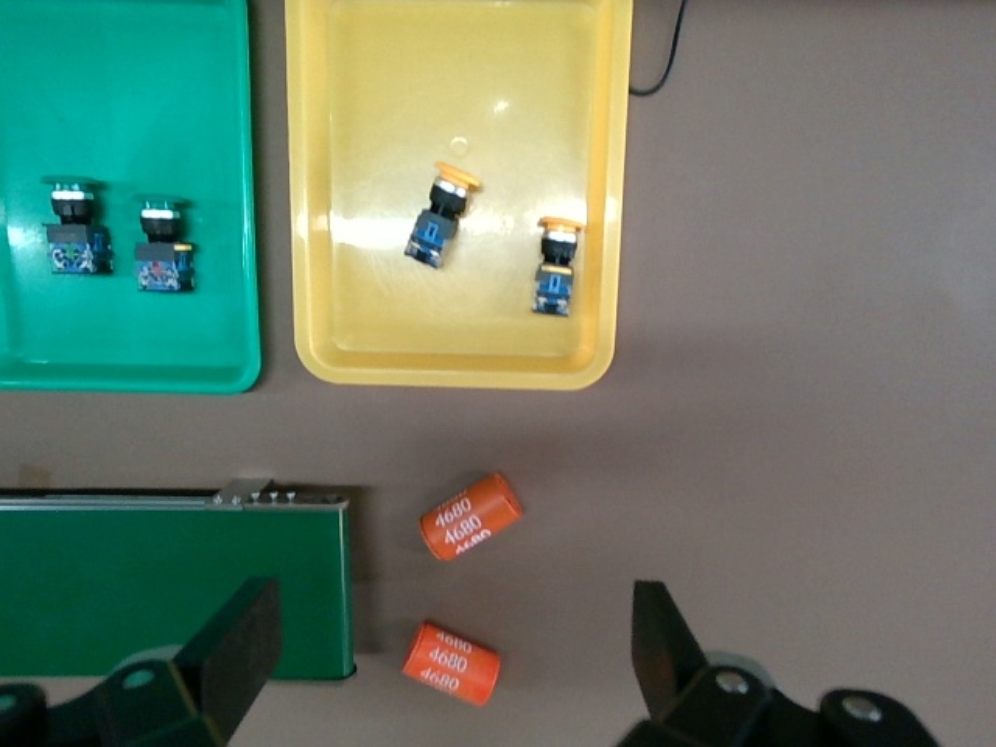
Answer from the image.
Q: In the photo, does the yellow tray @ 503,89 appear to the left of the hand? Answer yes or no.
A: no
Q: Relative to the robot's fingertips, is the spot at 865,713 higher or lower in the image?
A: lower
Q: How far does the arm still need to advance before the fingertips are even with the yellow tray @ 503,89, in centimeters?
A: ~35.4 centimeters
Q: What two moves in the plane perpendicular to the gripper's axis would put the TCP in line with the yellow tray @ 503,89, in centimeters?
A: right: 1.5 centimeters, then up: 25.3 centimeters
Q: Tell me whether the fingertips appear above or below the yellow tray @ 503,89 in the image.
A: below
